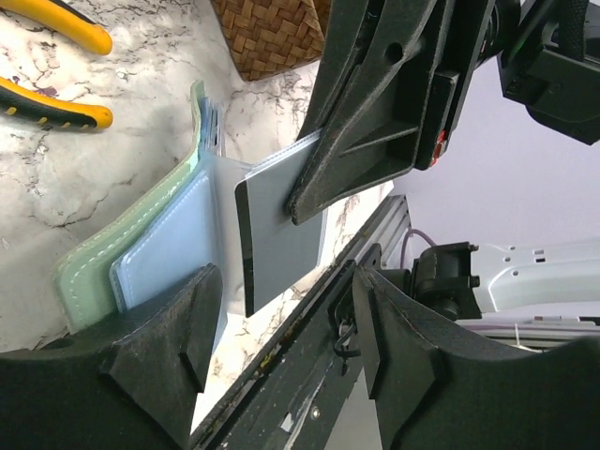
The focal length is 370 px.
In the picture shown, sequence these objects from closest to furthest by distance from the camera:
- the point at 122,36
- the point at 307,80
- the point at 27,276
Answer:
the point at 27,276, the point at 122,36, the point at 307,80

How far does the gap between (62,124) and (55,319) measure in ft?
0.290

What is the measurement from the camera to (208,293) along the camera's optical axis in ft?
0.437

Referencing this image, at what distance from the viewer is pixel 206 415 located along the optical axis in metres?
0.241

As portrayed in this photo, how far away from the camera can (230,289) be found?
0.563ft

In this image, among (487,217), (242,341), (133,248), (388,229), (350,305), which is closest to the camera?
(133,248)

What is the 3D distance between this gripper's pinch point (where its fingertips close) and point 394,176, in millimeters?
84

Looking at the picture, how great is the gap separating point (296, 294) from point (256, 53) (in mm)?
214

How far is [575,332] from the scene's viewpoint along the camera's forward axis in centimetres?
66.9

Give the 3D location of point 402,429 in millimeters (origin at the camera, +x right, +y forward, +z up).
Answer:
(24, 87, -48)

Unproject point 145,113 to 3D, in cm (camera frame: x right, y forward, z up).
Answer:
(-9.4, 21.8, 6.9)

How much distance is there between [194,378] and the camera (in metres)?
0.117

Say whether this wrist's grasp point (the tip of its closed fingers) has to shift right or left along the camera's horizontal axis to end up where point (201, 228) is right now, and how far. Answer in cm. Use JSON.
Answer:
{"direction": "left", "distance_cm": 3.1}

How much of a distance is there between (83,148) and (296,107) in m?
0.245

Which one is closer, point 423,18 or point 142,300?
point 142,300

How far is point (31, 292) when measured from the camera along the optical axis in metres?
0.157

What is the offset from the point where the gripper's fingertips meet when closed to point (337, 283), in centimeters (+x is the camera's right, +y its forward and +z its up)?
(4.7, 28.9, -4.5)

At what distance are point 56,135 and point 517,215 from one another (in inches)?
27.78

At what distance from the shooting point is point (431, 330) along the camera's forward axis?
83 millimetres

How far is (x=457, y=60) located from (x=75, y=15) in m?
0.179

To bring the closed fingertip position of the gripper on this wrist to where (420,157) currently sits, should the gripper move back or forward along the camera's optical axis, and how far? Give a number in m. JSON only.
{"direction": "forward", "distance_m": 0.046}

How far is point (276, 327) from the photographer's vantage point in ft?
1.051

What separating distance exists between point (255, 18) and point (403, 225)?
0.527 m

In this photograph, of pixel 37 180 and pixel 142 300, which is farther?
pixel 37 180

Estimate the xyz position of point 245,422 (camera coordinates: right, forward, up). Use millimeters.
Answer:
(-44, 276, -146)

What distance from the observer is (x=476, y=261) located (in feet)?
1.328
